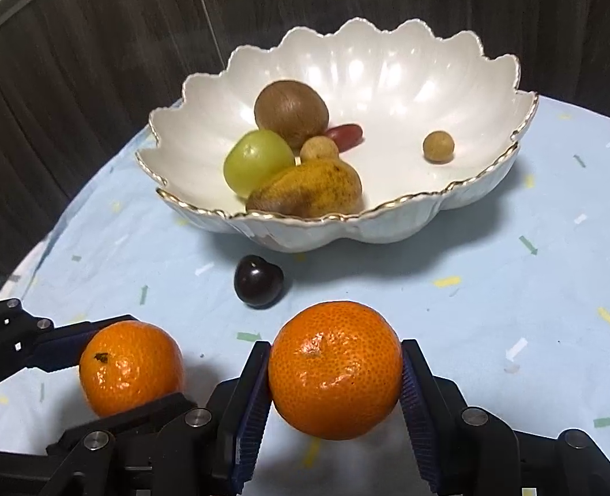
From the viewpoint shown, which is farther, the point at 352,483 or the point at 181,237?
the point at 181,237

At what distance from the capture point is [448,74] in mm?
264

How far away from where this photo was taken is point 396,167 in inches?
9.55

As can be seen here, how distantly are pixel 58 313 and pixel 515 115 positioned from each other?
1.167 ft

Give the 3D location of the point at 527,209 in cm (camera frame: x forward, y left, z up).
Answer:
(20.1, -14.6, 2.6)

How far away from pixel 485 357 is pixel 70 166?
0.704 metres

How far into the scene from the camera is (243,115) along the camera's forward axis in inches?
12.49

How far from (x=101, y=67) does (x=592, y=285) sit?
0.653 m

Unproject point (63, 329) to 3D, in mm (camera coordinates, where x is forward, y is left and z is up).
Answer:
(127, 107, -34)

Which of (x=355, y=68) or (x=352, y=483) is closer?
(x=352, y=483)

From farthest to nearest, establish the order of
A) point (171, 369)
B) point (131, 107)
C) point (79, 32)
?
1. point (131, 107)
2. point (79, 32)
3. point (171, 369)

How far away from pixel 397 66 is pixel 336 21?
0.861ft

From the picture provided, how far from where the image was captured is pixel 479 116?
0.756 feet

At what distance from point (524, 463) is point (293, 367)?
0.067 metres

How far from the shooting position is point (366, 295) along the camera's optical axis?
19.1 centimetres

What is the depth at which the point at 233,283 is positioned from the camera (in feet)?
0.710

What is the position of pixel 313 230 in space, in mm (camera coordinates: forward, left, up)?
(158, -4, 8)

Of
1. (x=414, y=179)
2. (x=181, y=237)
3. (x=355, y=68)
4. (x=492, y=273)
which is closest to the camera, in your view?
(x=492, y=273)

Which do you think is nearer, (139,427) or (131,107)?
(139,427)

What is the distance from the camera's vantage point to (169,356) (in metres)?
0.127

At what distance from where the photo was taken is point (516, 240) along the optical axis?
0.188 meters

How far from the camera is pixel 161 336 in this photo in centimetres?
13.1

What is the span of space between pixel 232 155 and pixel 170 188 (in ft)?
0.155
